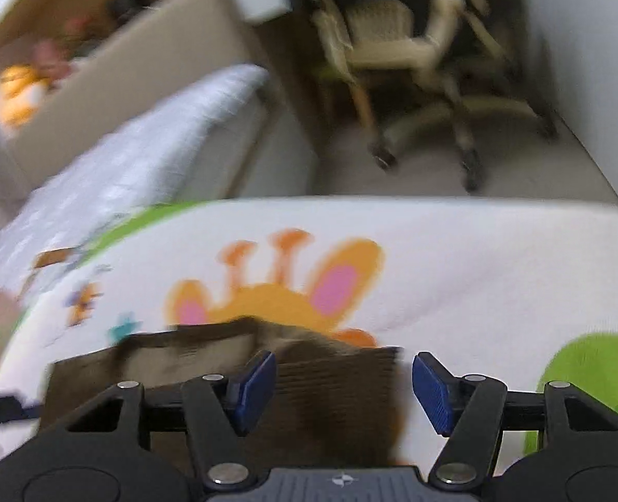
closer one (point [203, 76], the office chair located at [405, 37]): office chair located at [405, 37]
